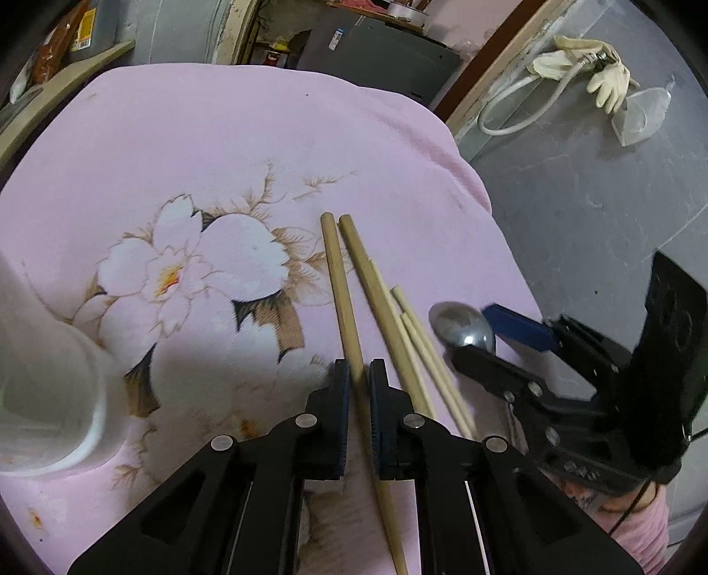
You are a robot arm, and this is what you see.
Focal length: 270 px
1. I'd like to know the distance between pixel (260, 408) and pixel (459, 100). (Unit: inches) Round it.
The distance is about 38 inches.
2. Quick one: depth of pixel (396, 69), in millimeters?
Around 770 millimeters.
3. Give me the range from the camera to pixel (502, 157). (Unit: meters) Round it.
0.70 meters, roughly.
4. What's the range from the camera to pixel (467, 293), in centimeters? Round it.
I'd say 18 centimeters.
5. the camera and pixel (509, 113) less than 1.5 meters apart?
Yes.
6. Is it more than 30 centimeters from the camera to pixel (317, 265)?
No.
